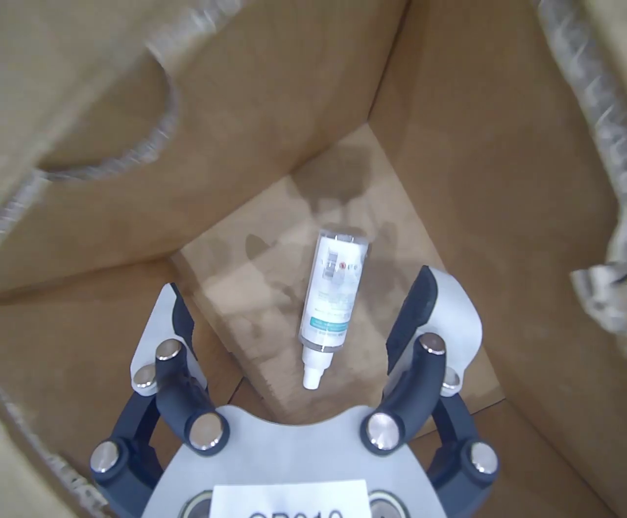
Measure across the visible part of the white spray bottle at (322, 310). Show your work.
True size ≈ 4.0 cm
Edge pixels: (303, 306), (350, 316)
Size in pixels = √((350 − 303)² + (316 − 306)²) = 48 px
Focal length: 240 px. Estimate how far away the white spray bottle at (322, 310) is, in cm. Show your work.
Distance = focal length × true size / size in pixels = 240 × 4.0 / 48 = 20.0 cm
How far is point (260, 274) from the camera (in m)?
0.232
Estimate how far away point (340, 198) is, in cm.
21.1
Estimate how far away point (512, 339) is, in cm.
15.8
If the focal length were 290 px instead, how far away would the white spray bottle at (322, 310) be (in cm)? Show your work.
Distance = focal length × true size / size in pixels = 290 × 4.0 / 48 = 24.2 cm
